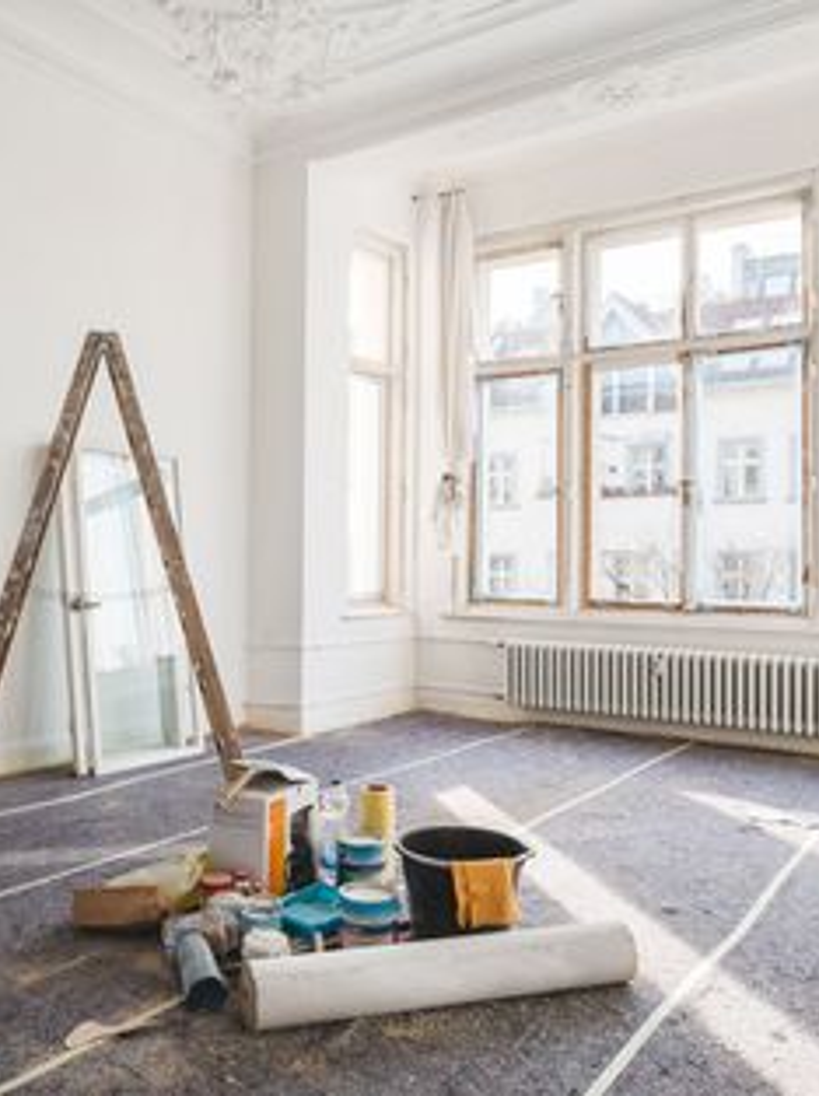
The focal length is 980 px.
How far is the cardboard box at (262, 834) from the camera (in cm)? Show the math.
Edge pixels: (266, 759), (266, 892)
Actual size ~ 35.6 cm
Size in the image = 892 - 759 = 133 px
Depth = focal length * actual size / size in the image = 980 * 35.6 / 133 = 262.3 cm
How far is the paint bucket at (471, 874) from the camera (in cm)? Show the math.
Edge pixels: (397, 854), (530, 854)
Actual size ~ 30.9 cm
Size in the image = 530 - 397 = 133 px
Depth = focal length * actual size / size in the image = 980 * 30.9 / 133 = 227.7 cm
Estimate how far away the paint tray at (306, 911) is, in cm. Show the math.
Edge pixels: (278, 912), (341, 912)
Actual size ~ 15.0 cm
Size in the image = 341 - 278 = 63 px
Depth = focal length * actual size / size in the image = 980 * 15.0 / 63 = 233.3 cm
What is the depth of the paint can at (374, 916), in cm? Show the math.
Edge pixels: (370, 885), (370, 945)
Actual size ~ 14.1 cm
Size in the image = 945 - 885 = 60 px
Depth = focal length * actual size / size in the image = 980 * 14.1 / 60 = 230.3 cm
